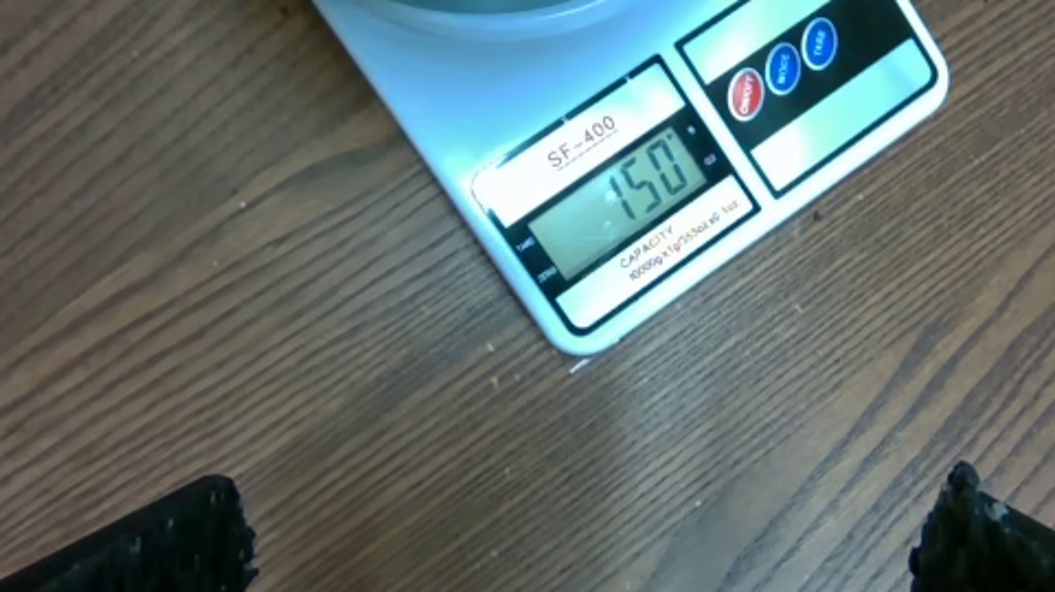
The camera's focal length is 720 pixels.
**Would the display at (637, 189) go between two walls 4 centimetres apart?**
Yes.

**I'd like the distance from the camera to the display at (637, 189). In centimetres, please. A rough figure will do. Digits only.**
21

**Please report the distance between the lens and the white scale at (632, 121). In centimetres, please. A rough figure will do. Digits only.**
21

